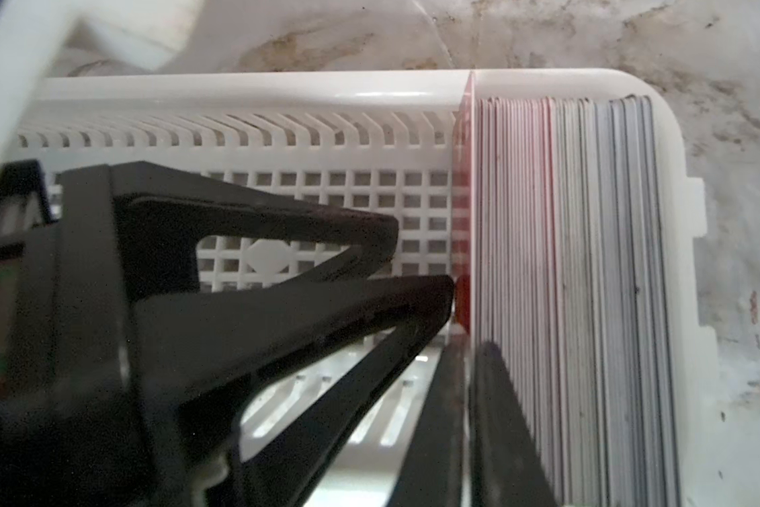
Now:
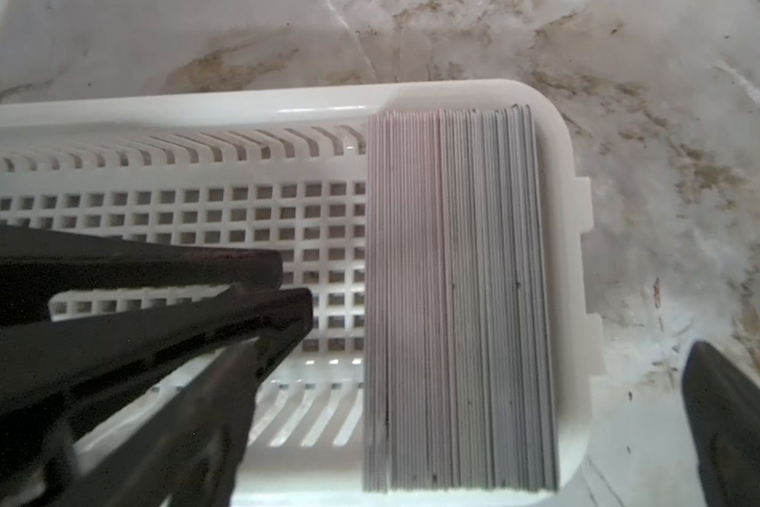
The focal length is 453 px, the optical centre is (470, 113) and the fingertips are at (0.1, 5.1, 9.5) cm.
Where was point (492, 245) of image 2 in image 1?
[607, 245]
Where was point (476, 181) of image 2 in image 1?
[590, 176]
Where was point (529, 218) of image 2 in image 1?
[650, 219]
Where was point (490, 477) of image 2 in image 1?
[604, 497]
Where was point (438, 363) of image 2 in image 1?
[548, 369]
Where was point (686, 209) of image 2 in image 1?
out of view
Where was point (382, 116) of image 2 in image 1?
[488, 101]
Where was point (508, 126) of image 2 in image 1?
[626, 118]
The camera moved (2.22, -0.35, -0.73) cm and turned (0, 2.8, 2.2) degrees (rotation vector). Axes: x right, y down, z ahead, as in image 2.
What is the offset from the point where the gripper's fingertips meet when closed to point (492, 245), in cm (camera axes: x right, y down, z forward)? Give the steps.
Match in image 1: (607, 245)
Lens distortion: small
Corrected for the turn = (607, 245) rotated by (0, -2.8, -2.2) degrees = (588, 238)
Disparity in x = 588 - 492 = 96 px
Pixels from centre = 588 - 470 = 118 px
Depth = (focal length * move right - pixels from centre * move ahead) / disparity = (453 * 2.22 - 118 * (-0.73)) / 96 = (1005.66 - (-86.14)) / 96 = 1091.8 / 96 = 11.4 cm
Right of the camera: about 0.6 cm
Down from the camera: about 3.1 cm
From the fingertips = (right, down, depth) - fingertips = (0.6, 3.1, 11.4) - (0.1, 5.1, 9.5) = (0.5, -2.0, 1.9) cm
If I closed now, would that point be between the fingertips? no
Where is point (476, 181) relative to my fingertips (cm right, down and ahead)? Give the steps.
Match in image 1: (590, 176)
Lens distortion: small
Corrected for the turn = (590, 176) rotated by (0, -2.8, -2.2) degrees = (569, 171)
Disparity in x = 569 - 476 = 93 px
Pixels from centre = 569 - 470 = 99 px
Depth = (focal length * move right - pixels from centre * move ahead) / disparity = (453 * 2.22 - 99 * (-0.73)) / 93 = (1005.66 - (-72.27)) / 93 = 1077.93 / 93 = 11.6 cm
Right of the camera: about 0.1 cm
Down from the camera: about 1.6 cm
From the fingertips = (right, down, depth) - fingertips = (0.1, 1.6, 11.6) - (0.1, 5.1, 9.5) = (0.0, -3.5, 2.1) cm
If I closed now, would that point be between the fingertips? no
